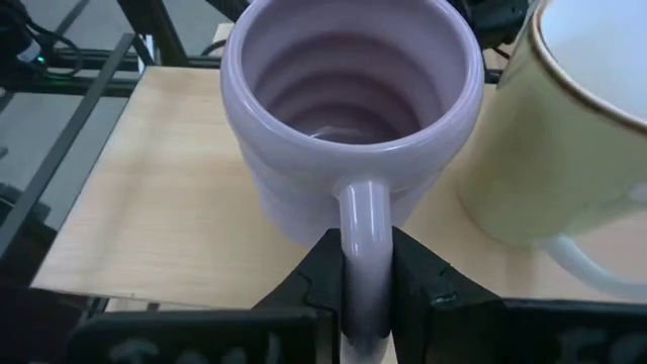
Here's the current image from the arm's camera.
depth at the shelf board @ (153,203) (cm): 22.5
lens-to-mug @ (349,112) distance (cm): 16.3
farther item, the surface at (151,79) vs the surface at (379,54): surface at (151,79)
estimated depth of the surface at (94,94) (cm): 23.6
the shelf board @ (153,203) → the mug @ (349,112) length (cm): 15.3
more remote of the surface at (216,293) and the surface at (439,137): surface at (216,293)
